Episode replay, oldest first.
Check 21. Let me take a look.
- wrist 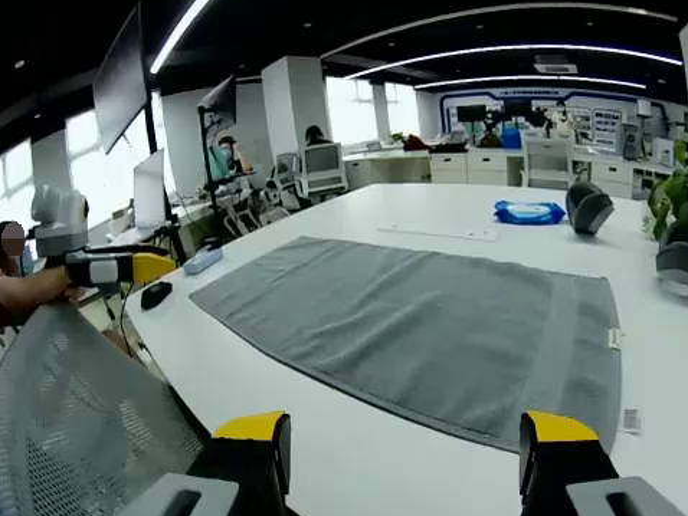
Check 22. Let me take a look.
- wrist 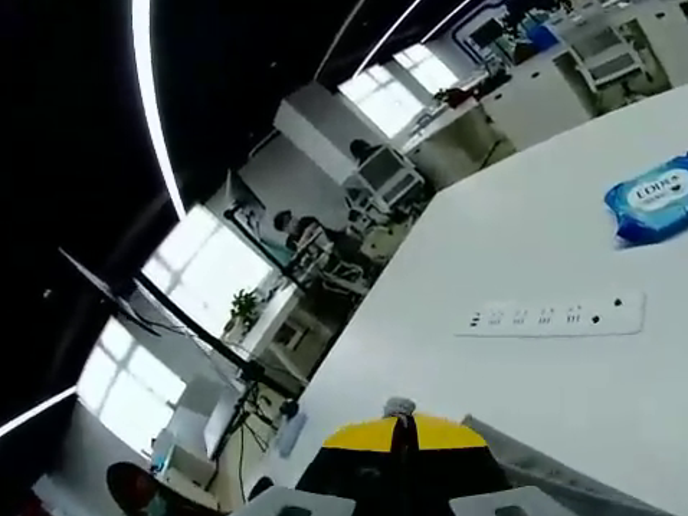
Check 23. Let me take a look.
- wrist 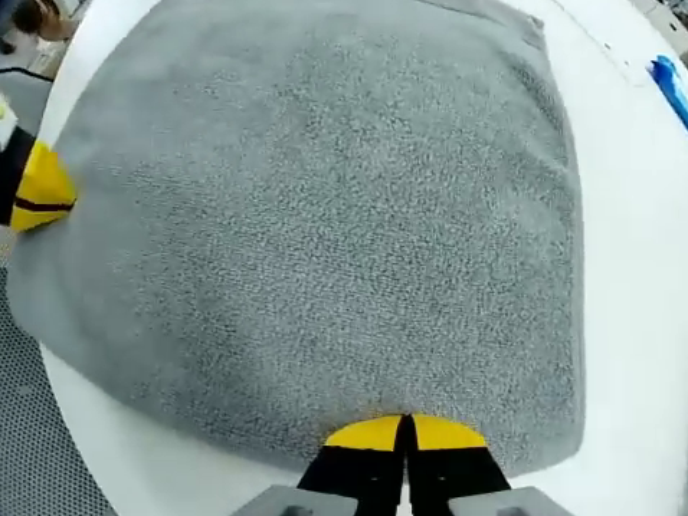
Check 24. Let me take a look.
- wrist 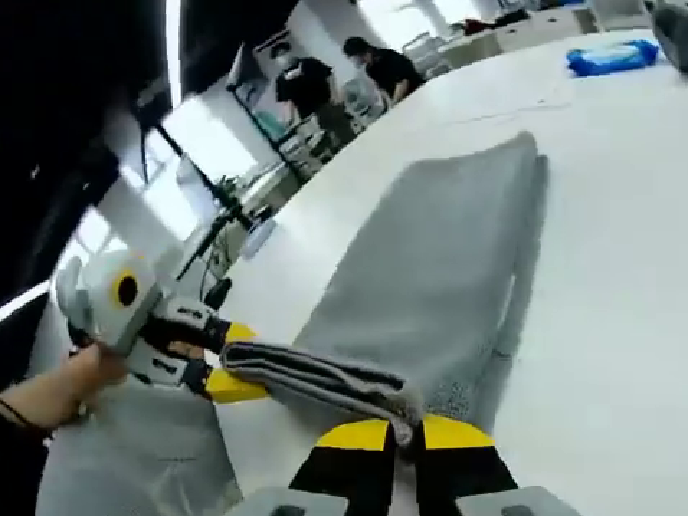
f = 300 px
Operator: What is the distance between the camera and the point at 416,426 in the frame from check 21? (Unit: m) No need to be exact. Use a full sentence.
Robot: The z-distance from the camera to the point at 416,426 in the frame from check 21 is 0.22 m.
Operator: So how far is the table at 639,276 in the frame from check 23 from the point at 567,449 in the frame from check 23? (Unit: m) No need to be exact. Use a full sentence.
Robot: The point at 567,449 in the frame from check 23 lies at a distance from the table at 639,276 in the frame from check 23 of about 0.13 m.
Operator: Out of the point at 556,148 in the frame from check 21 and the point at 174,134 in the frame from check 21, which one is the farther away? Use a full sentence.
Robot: Ranking the point at 556,148 in the frame from check 21 and the point at 174,134 in the frame from check 21 by depth, the farther comes out as the point at 174,134 in the frame from check 21.
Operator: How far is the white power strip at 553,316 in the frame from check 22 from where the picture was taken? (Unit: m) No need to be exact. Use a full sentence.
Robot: Seen from the camera, the white power strip at 553,316 in the frame from check 22 lies at a depth of 0.31 m.
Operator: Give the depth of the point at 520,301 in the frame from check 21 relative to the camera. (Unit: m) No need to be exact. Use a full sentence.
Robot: The z-distance from the camera to the point at 520,301 in the frame from check 21 is 0.35 m.
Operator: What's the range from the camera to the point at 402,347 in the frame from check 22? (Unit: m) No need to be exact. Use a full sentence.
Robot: The camera sees the point at 402,347 in the frame from check 22 at a depth of 0.55 m.
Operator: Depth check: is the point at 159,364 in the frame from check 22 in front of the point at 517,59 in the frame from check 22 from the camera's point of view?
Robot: no
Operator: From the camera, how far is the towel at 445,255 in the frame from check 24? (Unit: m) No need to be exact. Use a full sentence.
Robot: Looking through the camera, the towel at 445,255 in the frame from check 24 is about 0.23 m away.
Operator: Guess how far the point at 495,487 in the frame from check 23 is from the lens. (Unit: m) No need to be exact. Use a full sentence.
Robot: In camera coordinates, the point at 495,487 in the frame from check 23 has a depth of 0.05 m.
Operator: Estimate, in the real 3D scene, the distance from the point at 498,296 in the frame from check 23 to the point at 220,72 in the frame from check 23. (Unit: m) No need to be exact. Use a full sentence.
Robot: The actual distance between the point at 498,296 in the frame from check 23 and the point at 220,72 in the frame from check 23 is close to 0.20 m.
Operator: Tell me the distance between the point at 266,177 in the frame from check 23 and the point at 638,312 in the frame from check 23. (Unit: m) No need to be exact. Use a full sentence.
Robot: The vector from the point at 266,177 in the frame from check 23 to the point at 638,312 in the frame from check 23 has a length of 0.24 m.
